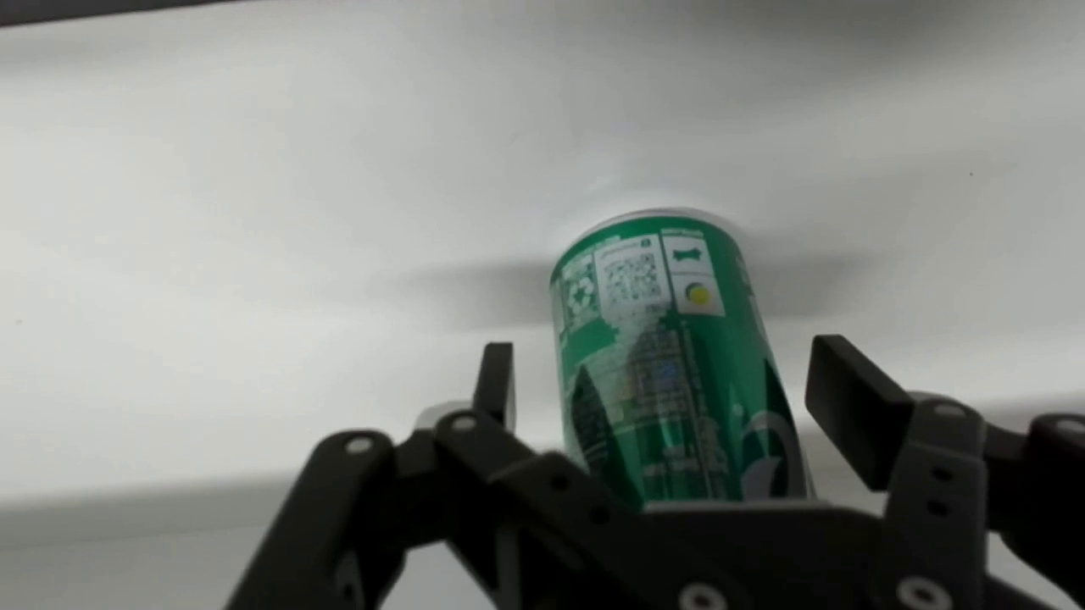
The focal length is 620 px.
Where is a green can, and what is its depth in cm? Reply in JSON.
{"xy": [669, 363], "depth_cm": 14.1}
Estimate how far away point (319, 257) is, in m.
0.18
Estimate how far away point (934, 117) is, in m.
0.15
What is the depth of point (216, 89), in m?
0.13
